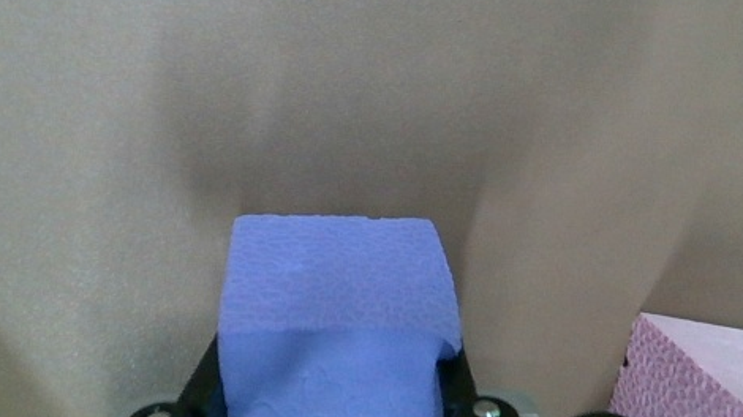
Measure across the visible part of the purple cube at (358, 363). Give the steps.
Real span ≈ 4.5 cm
Endpoints: (220, 362), (435, 364)
Span in the image = √((435 - 220)² + (364 - 362)²) = 215 px
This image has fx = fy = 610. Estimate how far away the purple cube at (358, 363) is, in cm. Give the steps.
Distance = focal length · real span / span in the image = 610 · 4.5 / 215 = 12.8 cm
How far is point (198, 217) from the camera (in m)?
0.182
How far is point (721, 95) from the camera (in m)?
0.208
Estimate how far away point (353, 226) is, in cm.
16.6
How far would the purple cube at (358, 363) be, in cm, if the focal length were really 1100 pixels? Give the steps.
Distance = focal length · real span / span in the image = 1100 · 4.5 / 215 = 23.0 cm
